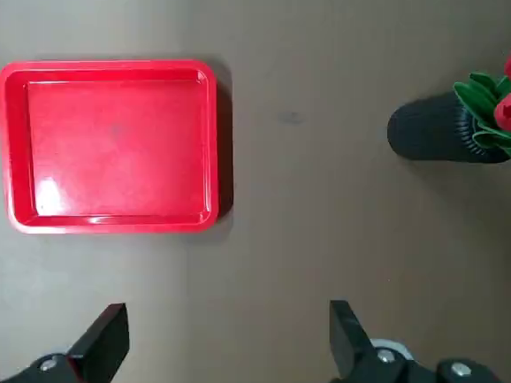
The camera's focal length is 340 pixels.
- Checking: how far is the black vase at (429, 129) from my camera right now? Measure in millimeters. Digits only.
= 438
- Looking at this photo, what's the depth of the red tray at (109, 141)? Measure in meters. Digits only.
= 0.553
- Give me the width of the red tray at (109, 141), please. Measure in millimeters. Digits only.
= 330
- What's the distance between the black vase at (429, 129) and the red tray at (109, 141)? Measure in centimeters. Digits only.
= 47.3
